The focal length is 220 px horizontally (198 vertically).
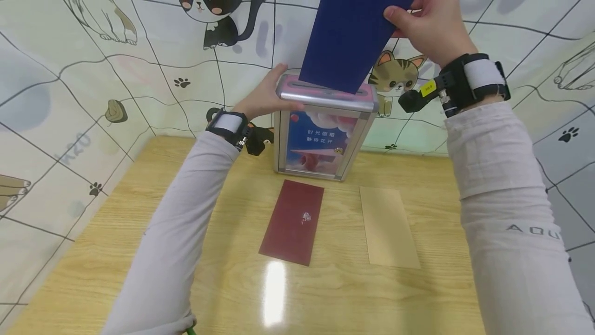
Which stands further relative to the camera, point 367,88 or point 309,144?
point 309,144

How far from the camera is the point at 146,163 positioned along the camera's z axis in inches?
23.58

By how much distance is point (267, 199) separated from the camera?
551 millimetres

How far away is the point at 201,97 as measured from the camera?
528 millimetres

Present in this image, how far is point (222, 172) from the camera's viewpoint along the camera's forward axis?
318 mm

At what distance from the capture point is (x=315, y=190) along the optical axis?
0.576 metres

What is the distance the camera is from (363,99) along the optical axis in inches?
16.22

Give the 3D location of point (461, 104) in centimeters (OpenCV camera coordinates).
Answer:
(19.0, -8.0, 25.0)

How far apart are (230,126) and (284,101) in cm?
10.6

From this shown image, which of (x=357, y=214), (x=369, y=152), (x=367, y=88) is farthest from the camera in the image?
(x=369, y=152)

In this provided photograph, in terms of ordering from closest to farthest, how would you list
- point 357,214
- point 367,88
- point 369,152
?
point 367,88 → point 357,214 → point 369,152

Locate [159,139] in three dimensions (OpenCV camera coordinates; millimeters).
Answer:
(-405, -96, 665)

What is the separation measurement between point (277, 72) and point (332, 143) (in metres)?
0.194

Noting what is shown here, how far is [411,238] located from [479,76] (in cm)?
40.4

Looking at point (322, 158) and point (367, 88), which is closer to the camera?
point (367, 88)

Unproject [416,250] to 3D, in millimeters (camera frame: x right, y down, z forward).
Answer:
(272, 202, 489)

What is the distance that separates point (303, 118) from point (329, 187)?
23.5 cm

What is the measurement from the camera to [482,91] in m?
0.232

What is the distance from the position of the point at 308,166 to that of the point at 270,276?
11.29 inches

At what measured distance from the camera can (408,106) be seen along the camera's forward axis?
30.1 cm

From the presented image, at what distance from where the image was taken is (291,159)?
551 millimetres

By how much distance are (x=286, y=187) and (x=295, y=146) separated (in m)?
0.134
